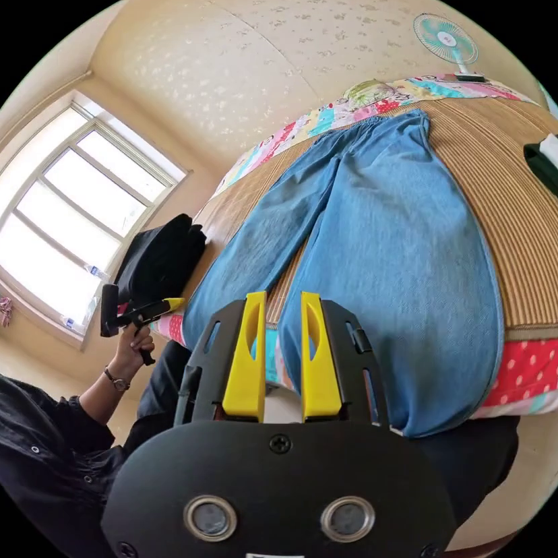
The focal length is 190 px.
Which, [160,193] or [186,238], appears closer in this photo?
[186,238]

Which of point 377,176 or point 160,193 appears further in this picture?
point 160,193

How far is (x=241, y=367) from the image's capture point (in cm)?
6.9

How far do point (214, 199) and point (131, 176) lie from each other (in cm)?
145.4

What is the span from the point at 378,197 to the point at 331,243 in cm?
12.6

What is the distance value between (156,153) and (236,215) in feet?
6.740

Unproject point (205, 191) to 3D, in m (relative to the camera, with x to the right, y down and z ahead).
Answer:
(-0.884, -1.077, 2.092)

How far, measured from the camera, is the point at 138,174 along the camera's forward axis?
1732 mm

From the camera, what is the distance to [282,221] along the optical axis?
438 millimetres

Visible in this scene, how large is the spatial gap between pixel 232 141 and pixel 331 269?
2.217 metres

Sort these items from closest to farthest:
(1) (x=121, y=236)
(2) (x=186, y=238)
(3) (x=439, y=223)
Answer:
(3) (x=439, y=223) < (2) (x=186, y=238) < (1) (x=121, y=236)

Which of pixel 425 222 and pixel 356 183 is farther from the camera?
pixel 356 183

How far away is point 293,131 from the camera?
3.778ft

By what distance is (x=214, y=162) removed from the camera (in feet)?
6.905

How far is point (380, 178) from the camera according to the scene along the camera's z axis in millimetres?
313

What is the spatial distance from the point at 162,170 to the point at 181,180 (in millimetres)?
376

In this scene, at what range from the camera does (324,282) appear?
0.252m

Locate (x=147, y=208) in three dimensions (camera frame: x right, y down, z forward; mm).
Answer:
(-1490, -836, 1782)

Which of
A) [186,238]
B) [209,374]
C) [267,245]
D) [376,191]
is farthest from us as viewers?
[186,238]

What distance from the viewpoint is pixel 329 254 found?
27.6cm

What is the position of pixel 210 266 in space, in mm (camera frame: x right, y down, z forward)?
(-224, -44, 597)

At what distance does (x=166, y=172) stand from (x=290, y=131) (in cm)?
165.3

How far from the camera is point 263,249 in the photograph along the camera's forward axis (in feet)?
1.408
